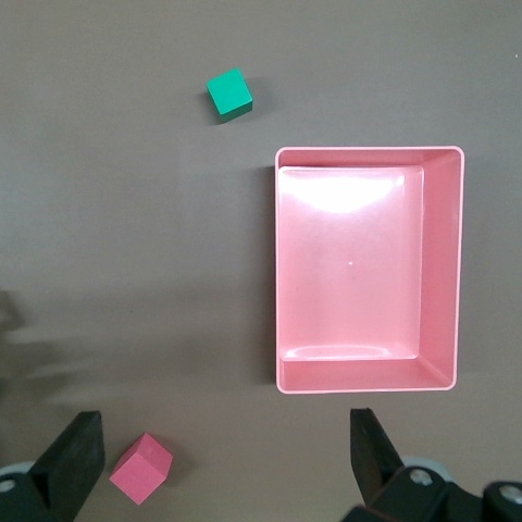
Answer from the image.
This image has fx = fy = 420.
width across the green cube located at (228, 91) (centimetres) = 4.9
